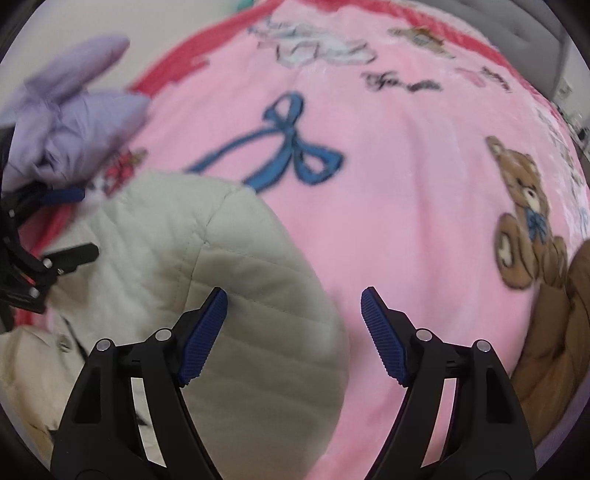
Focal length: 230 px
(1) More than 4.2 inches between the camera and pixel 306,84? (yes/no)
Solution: yes
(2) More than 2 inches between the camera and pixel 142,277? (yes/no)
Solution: yes
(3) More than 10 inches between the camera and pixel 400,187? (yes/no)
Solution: no
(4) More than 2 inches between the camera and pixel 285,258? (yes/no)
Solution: yes
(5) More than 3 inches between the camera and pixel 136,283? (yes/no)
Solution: yes
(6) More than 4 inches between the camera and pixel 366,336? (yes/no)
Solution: yes
